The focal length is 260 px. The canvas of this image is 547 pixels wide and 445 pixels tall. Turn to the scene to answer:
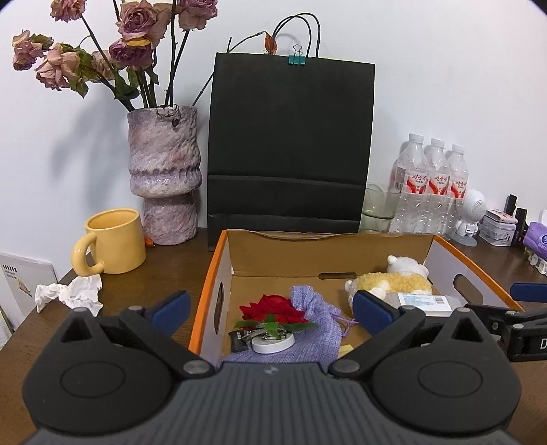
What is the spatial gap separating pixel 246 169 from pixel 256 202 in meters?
0.06

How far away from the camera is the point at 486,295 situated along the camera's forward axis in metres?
0.23

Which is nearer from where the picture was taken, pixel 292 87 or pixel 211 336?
pixel 211 336

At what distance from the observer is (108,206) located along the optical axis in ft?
1.71

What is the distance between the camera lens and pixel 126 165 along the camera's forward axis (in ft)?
1.60

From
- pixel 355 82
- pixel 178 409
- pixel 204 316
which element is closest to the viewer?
pixel 178 409

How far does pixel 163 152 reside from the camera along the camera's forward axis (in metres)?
0.36

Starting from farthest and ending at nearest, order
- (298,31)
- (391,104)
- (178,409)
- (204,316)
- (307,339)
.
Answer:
(391,104) → (298,31) → (307,339) → (204,316) → (178,409)

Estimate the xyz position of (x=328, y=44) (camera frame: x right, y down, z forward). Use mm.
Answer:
(111, -366, 399)

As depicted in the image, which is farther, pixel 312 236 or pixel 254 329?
pixel 312 236

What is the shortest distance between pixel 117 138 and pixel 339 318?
549 millimetres

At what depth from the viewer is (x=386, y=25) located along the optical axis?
372 millimetres

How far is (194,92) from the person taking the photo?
43.5 centimetres

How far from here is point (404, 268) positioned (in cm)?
29.6

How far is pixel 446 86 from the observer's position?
41.7cm

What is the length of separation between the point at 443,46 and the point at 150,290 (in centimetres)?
76.8

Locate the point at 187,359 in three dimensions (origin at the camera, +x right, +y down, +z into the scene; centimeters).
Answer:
(-2.3, 3.6, 6.2)

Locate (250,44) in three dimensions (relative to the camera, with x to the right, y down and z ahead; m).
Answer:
(-0.041, -0.352, 0.394)

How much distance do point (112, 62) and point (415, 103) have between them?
591mm

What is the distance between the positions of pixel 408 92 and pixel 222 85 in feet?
1.27

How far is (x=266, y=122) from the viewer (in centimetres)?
36.5

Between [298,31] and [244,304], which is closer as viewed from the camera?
[244,304]

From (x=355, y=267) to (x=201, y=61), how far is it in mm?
469
